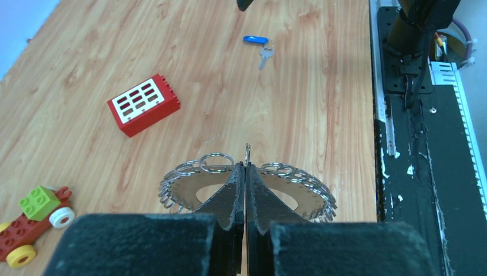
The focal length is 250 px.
If this photo were printed on clear film and viewed from the front, would the toy be on the right or left of the thin metal key at (267, 51)?
Answer: left
If x were measured rightward from the left edge, which of the toy and the image centre would have the higher x, the centre or the object?
Answer: the centre
Which of the thin metal key at (267, 51) or the toy survives longer if the picture is cropped downward from its top?
Answer: the toy
